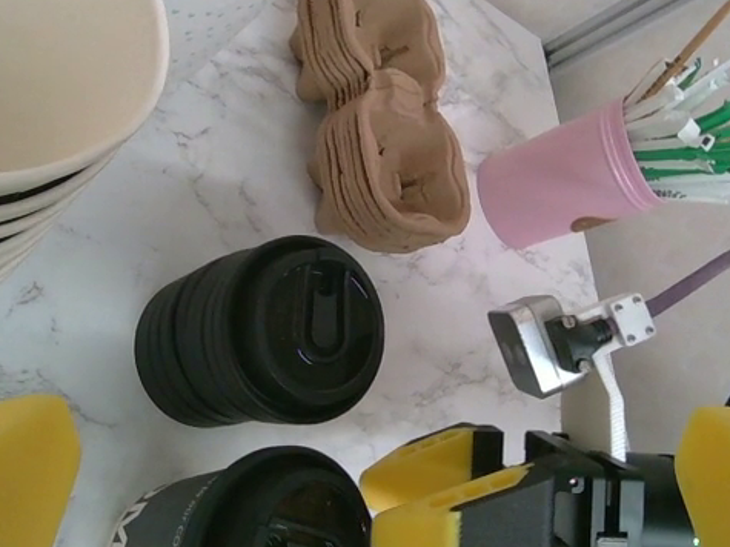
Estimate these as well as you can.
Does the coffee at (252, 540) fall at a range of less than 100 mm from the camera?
no
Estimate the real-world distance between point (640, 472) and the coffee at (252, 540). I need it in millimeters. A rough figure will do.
144 mm
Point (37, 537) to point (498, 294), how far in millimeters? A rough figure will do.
536 mm
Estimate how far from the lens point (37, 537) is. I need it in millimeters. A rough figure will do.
88 mm
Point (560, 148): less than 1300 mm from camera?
yes
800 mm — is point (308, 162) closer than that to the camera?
yes
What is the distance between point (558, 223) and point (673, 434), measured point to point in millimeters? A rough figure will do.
342 mm
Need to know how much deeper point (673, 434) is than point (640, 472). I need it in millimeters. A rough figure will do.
505 mm
